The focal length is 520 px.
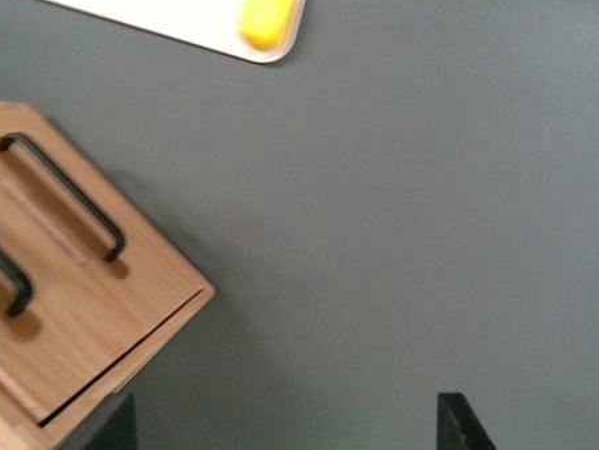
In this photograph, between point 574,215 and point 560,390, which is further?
point 560,390

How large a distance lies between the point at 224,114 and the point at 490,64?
0.31 m

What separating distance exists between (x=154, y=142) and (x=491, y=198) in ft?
1.34

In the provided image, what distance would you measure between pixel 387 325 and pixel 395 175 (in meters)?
0.19

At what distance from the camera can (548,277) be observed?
0.59 meters

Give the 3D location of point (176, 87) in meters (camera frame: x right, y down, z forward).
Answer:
(-0.147, -0.165, 0.619)

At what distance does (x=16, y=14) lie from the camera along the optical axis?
634 millimetres

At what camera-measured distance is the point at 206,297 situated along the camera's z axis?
0.64m

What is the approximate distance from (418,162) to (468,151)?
0.188ft

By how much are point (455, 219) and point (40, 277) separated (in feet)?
1.42

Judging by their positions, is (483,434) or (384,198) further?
(384,198)

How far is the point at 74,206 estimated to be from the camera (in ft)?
1.83

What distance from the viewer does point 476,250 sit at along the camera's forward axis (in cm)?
59.8

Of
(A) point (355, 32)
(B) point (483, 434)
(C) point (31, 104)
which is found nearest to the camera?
(B) point (483, 434)

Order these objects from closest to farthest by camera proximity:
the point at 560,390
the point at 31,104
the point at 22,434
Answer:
the point at 22,434 → the point at 560,390 → the point at 31,104

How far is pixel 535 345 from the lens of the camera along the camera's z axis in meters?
0.61

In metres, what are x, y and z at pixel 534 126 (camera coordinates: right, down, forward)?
(0.259, -0.109, 0.557)

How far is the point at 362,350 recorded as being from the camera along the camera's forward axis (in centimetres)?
65.0

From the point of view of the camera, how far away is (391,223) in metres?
0.61

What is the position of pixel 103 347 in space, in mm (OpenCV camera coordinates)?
(-167, 105, 442)

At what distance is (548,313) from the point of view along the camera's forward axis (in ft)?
1.96

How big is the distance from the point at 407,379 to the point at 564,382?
0.19 meters

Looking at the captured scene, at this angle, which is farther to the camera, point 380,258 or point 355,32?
point 380,258
